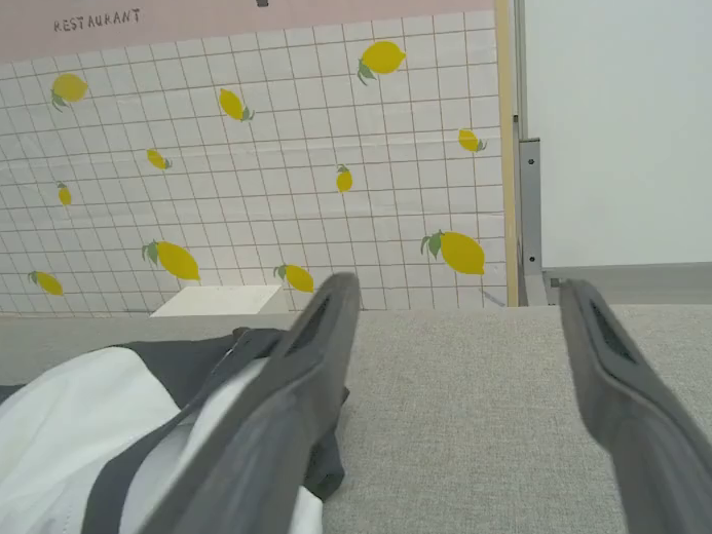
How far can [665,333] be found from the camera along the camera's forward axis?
0.364m

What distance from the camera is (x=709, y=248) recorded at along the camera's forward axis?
0.908m

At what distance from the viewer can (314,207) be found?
0.929 metres

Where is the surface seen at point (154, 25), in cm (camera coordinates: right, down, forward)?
(-32.4, -39.4, 86.0)

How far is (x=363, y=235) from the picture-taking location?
0.926 m

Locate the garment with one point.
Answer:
[39, 451]

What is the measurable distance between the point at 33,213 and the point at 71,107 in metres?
0.262

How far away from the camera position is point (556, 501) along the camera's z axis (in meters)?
0.252

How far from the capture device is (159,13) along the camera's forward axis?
85.0 cm

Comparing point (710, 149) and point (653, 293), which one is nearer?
point (710, 149)

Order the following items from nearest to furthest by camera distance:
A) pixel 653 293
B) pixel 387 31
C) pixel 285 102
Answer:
pixel 387 31 < pixel 285 102 < pixel 653 293

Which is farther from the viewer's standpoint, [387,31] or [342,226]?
[342,226]

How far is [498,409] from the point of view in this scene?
0.317 m

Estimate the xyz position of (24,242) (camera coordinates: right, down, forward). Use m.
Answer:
(-0.680, -0.052, 1.157)

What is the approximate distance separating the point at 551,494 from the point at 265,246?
0.802m

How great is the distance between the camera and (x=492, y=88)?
29.43 inches

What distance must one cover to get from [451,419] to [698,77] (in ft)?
2.731

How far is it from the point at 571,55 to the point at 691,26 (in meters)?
0.204
